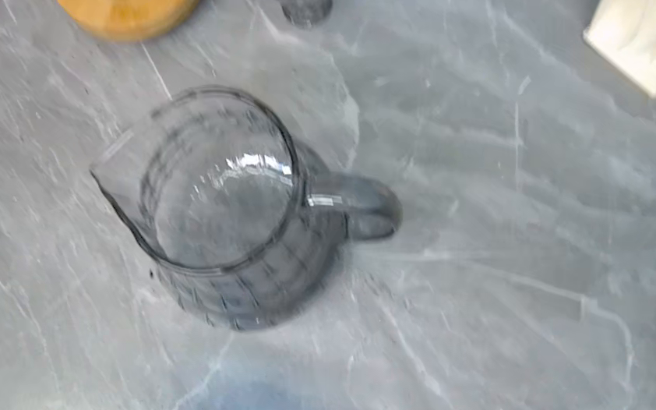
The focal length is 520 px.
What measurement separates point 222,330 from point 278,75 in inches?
5.96

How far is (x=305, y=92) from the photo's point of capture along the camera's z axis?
335 mm

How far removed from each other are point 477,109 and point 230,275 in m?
0.19

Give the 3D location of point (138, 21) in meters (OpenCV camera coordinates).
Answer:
(-0.112, -0.099, 0.323)

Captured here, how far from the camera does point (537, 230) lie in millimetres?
305

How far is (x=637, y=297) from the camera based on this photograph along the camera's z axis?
29.1 cm

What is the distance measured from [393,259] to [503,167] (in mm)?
83

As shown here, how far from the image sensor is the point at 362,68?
1.108 feet

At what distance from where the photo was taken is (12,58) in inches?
13.91

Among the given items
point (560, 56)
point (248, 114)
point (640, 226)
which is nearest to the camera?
point (248, 114)

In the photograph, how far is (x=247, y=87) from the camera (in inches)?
13.32

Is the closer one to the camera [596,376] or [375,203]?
[375,203]

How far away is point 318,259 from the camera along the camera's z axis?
0.27 meters

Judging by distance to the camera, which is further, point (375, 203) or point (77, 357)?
point (77, 357)

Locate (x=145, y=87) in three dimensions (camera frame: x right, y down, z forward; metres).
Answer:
(-0.116, -0.067, 0.342)

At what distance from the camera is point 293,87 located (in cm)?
33.7

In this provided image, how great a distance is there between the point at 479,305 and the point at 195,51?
228 millimetres

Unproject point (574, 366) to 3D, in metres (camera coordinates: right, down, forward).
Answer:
(0.136, 0.085, 0.283)

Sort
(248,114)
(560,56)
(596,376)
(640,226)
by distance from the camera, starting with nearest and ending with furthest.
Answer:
(248,114)
(596,376)
(640,226)
(560,56)

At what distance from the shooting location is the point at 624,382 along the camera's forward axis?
11.00 inches

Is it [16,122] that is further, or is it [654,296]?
[16,122]

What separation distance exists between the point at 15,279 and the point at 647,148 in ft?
1.25

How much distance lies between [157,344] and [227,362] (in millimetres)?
42
